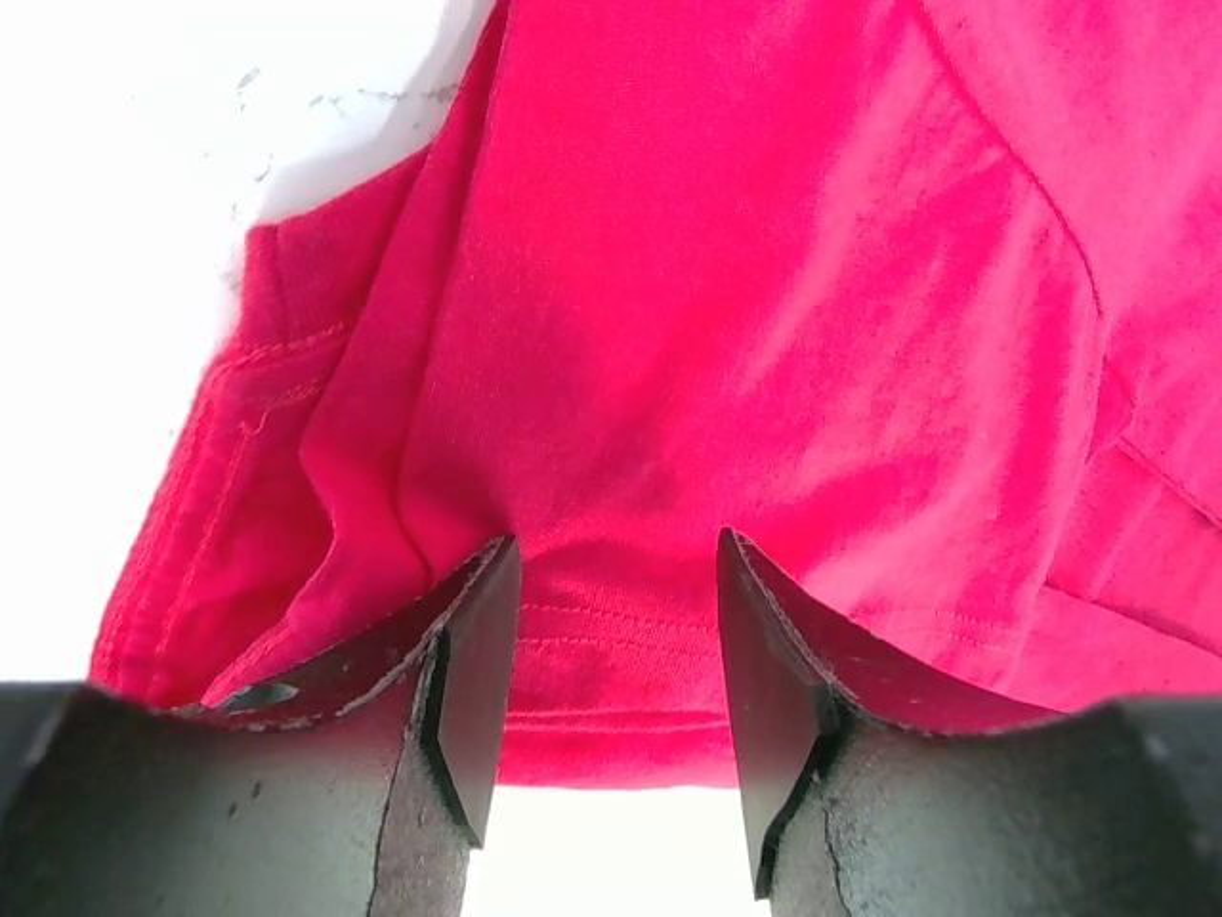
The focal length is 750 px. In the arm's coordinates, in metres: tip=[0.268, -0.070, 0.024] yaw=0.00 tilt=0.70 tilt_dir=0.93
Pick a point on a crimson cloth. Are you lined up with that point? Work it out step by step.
Crimson cloth: pixel (842, 281)
Where the gripper would land, going straight down: (604, 547)
Error right in the image ≈ 0.055 m
Error up in the image ≈ 0.050 m
Image right, in the arm's axes = (cos(yaw), sin(yaw)) = (cos(0.00), sin(0.00)) = (1.000, 0.000)
Image up, in the arm's axes = (-sin(yaw), cos(yaw)) = (0.000, 1.000)
Move = error right × image right + error up × image up = 0.055 × (1.000, 0.000) + 0.050 × (0.000, 1.000) = (0.055, 0.050) m
Target = tip + move = (0.268, -0.070) + (0.055, 0.050) = (0.323, -0.020) m
Length of the move = √(0.055² + 0.050²) = 0.074 m
Lined up (within 0.02 m)? 0.074 ≥ 0.02, so no
